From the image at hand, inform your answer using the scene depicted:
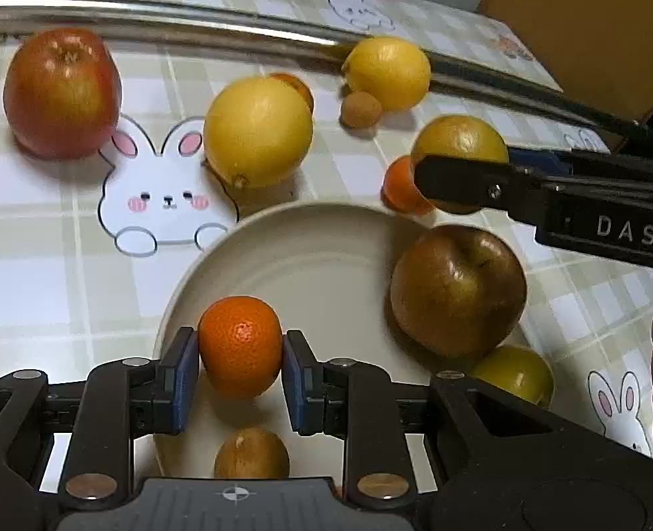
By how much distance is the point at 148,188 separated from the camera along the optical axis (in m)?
0.230

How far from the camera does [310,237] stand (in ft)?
0.778

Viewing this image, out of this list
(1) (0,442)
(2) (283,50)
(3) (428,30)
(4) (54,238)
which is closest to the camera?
(1) (0,442)

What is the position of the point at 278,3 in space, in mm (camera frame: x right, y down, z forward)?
(-35, -226, 387)

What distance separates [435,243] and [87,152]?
0.541 ft

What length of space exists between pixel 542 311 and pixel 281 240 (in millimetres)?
193

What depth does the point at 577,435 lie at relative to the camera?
7.4 centimetres

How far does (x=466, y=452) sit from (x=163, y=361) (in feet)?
0.252

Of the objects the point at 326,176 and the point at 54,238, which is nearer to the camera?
the point at 54,238

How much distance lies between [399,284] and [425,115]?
0.202m

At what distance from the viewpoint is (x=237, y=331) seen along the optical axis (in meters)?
0.146

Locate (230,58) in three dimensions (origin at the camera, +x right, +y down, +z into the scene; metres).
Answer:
(-0.063, -0.141, 0.312)

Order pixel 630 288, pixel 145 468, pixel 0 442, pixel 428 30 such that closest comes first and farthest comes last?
pixel 0 442
pixel 145 468
pixel 630 288
pixel 428 30

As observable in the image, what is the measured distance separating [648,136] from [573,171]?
55.5 cm

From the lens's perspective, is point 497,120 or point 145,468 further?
point 497,120

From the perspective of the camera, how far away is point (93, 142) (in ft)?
0.666

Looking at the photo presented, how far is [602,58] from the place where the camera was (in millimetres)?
593

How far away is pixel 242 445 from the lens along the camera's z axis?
0.161m

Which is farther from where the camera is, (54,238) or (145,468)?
(54,238)

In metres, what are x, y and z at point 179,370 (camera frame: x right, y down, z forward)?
(-0.034, 0.026, 0.114)

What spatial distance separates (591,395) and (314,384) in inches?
10.47

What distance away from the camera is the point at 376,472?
0.069m

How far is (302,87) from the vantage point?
281 mm
